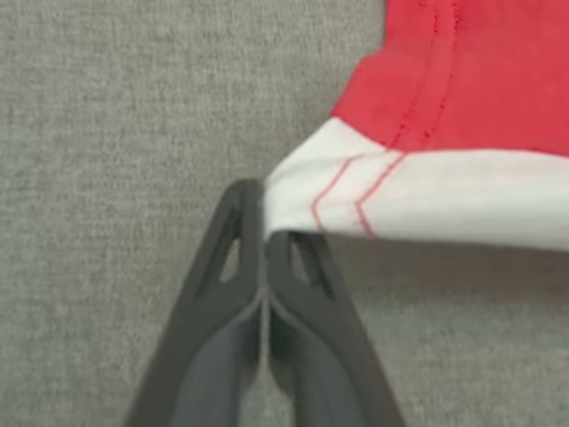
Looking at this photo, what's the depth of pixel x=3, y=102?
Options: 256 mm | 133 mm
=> 133 mm
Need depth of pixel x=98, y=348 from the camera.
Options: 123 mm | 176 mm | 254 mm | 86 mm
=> 123 mm
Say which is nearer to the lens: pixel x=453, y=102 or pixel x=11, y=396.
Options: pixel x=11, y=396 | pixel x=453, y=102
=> pixel x=11, y=396
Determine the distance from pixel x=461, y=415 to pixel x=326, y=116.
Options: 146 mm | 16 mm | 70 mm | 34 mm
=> 70 mm
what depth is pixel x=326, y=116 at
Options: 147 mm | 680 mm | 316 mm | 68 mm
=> 147 mm
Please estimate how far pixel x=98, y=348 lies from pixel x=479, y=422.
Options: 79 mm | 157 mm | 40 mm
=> 79 mm
